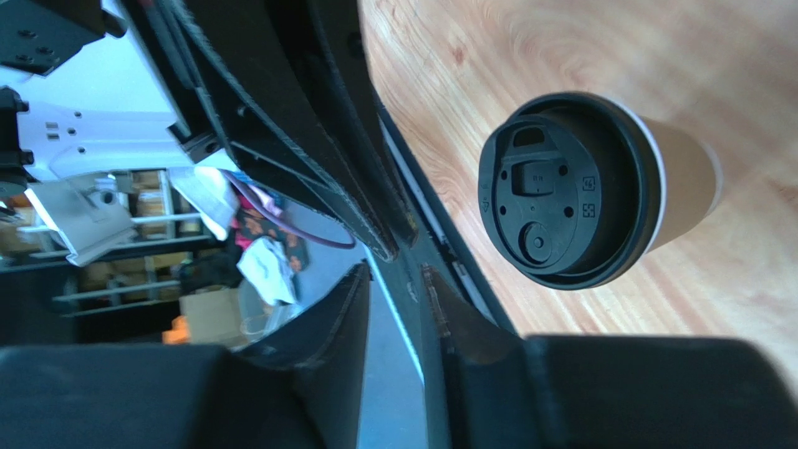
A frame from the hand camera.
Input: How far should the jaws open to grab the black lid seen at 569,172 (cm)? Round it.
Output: Looks like 8 cm.
